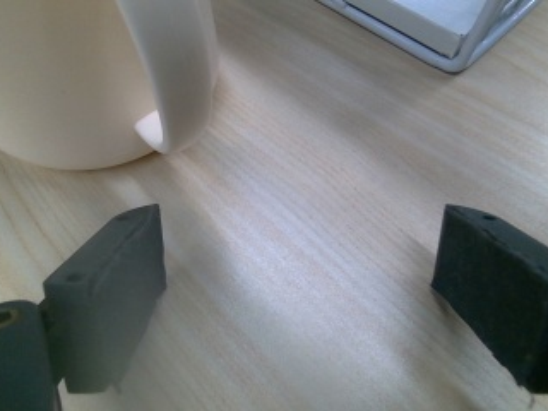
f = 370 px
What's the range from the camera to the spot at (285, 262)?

106 millimeters, roughly.

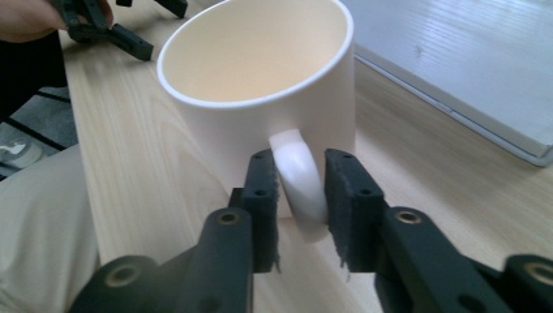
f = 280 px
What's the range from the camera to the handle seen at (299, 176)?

87 millimeters, roughly.

